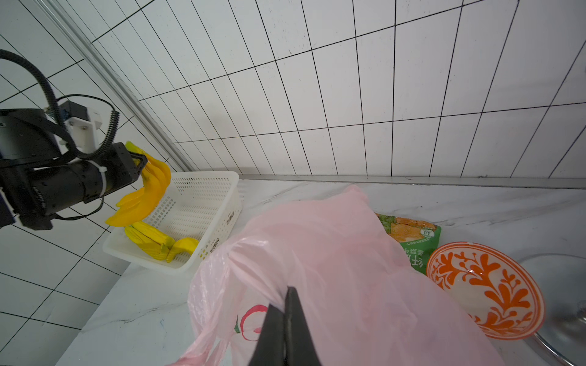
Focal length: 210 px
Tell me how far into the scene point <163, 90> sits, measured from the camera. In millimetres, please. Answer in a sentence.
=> That's 594 millimetres.
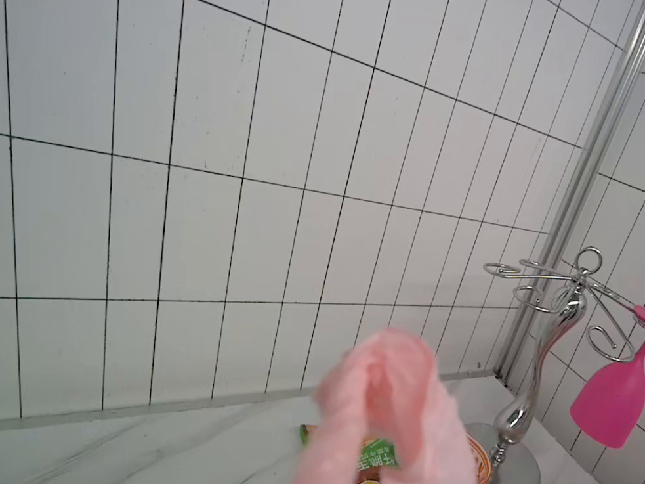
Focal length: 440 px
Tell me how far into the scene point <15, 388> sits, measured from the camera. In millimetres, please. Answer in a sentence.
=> That's 600 millimetres.
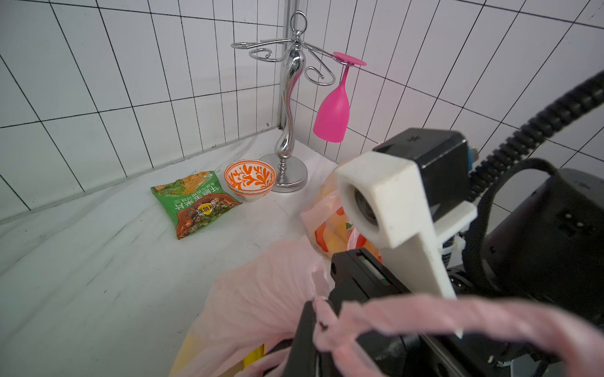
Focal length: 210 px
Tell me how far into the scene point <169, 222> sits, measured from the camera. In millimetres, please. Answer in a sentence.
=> That's 430 millimetres.
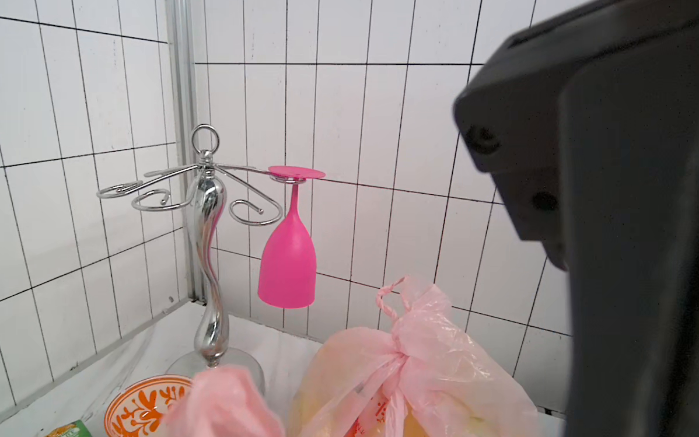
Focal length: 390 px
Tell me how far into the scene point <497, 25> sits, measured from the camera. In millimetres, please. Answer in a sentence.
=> That's 557 millimetres.
